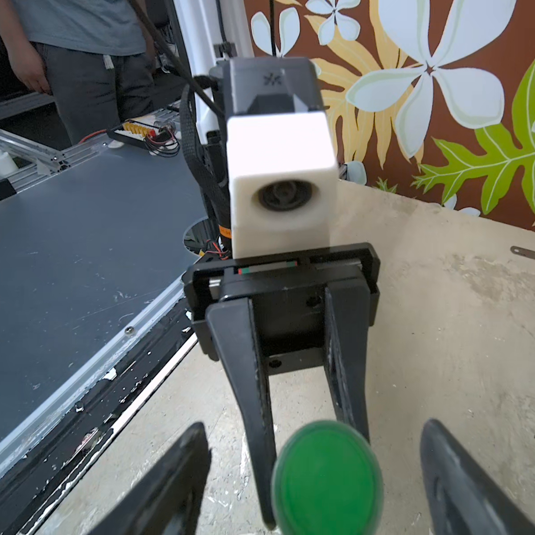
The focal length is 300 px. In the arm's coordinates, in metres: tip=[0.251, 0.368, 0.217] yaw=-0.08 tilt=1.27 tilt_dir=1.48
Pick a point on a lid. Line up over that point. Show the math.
Lid: pixel (327, 478)
Going straight down, the gripper lands at: (315, 438)
Gap right in the picture ≈ 0.004 m
Gap up in the picture ≈ -0.010 m
Picture right, in the arm's axes = (cos(yaw), sin(yaw)) = (cos(-0.08), sin(-0.08)) = (0.997, -0.080)
Picture up, in the arm's axes = (-sin(yaw), cos(yaw)) = (0.080, 0.997)
Move = gap right * picture right + gap up * picture up = 0.004 * (0.997, -0.080) + (-0.010) * (0.080, 0.997) = (0.003, -0.010) m
Goal = tip + move = (0.251, 0.368) + (0.003, -0.010) = (0.254, 0.358) m
Distance to move = sqrt(0.003^2 + (-0.010)^2) = 0.010 m
Lined up before moving (within 0.02 m)? 0.010 < 0.02, so yes
